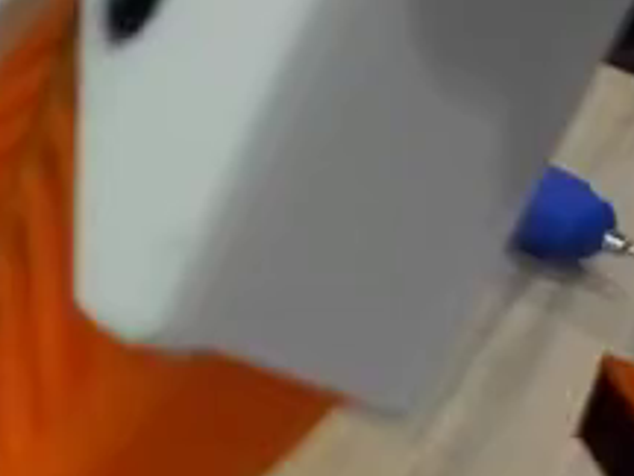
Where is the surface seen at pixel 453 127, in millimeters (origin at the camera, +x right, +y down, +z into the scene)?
(12, -10, 108)

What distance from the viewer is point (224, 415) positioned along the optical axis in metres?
0.111

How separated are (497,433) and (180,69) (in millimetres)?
401

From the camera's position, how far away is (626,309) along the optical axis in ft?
1.986

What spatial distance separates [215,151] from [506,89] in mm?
31

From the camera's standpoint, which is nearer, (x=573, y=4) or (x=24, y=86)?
(x=573, y=4)

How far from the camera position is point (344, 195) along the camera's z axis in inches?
4.03

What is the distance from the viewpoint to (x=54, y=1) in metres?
0.141

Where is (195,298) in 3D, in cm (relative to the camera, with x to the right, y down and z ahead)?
(-1.1, 0.5, 9.6)

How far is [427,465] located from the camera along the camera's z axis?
44.7cm

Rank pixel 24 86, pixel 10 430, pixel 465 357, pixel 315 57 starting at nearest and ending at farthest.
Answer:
pixel 315 57 → pixel 10 430 → pixel 24 86 → pixel 465 357

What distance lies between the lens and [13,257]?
128 mm

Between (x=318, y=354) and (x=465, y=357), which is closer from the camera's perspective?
(x=318, y=354)

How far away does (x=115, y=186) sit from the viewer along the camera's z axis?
0.105 metres

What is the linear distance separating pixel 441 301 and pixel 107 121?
0.039m

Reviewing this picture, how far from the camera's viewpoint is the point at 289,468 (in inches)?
16.58

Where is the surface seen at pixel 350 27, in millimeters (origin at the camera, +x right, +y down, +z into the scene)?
(2, -18, 97)

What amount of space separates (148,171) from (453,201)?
0.099 feet

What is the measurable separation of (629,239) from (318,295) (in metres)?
0.605

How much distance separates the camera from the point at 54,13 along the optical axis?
142 mm

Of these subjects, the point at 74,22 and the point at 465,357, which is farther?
the point at 465,357

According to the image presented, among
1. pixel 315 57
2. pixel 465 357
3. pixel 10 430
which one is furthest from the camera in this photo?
pixel 465 357

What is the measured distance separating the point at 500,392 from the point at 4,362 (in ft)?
1.333
